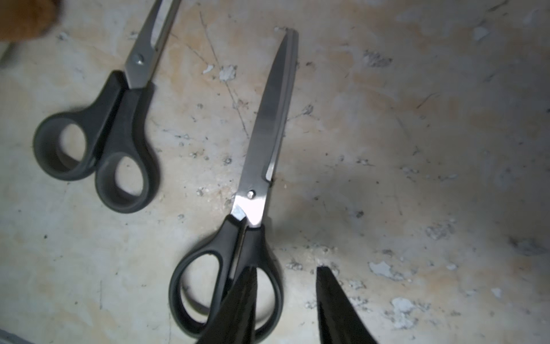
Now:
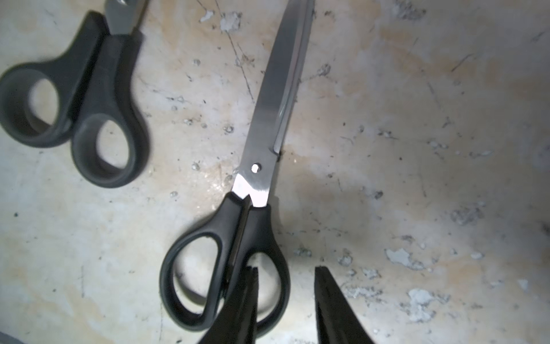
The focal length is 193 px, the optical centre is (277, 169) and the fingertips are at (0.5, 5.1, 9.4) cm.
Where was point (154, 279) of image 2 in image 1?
[163, 291]
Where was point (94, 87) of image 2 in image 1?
[115, 131]
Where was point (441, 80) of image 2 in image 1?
[409, 115]
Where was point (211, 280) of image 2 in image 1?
[214, 292]
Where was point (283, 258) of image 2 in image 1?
[277, 271]
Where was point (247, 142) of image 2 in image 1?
[243, 171]
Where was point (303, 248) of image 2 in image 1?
[295, 262]
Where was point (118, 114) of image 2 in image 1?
[134, 152]
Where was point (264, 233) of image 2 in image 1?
[260, 249]
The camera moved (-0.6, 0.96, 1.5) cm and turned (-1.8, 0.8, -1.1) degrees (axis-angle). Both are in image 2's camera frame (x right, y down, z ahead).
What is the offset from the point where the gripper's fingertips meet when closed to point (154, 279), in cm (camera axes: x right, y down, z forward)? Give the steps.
Match in image 1: (163, 291)
Lens distortion: small
Without the rotation = (163, 291) rotated by (1.8, -0.8, 1.1) degrees = (159, 281)
Disparity in x = 159 - 154 = 5 px, too small to triangulate
Depth by eye ≈ 10.8 cm
Right of the camera ≈ -6.9 cm
Down from the camera ≈ 5.7 cm
From the fingertips = (right, down, depth) - fingertips = (-6.9, 5.7, 10.8) - (0.5, 5.1, 9.4) = (-7.4, 0.6, 1.4) cm
Between the fingers? no
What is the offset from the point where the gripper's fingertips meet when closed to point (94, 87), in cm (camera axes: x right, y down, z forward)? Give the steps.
Match in image 1: (115, 131)
Lens distortion: small
Without the rotation = (115, 131) rotated by (1.8, -0.8, 1.1) degrees = (110, 121)
Disparity in y = 121 - 87 = 34 px
Pixels from centre = 121 - 169 = -48 px
Depth = (focal length × move down - pixels from centre × move ahead) / disparity = (193 × 0.96 - (-48) × 1.5) / 34 = (185.28 - (-72)) / 34 = 257.28 / 34 = 7.6 cm
Right of the camera ≈ -7.2 cm
Down from the camera ≈ -3.0 cm
From the fingertips = (right, down, depth) - fingertips = (-7.2, -3.0, 7.6) - (0.5, 5.1, 9.4) = (-7.7, -8.1, -1.8) cm
Between the fingers? no
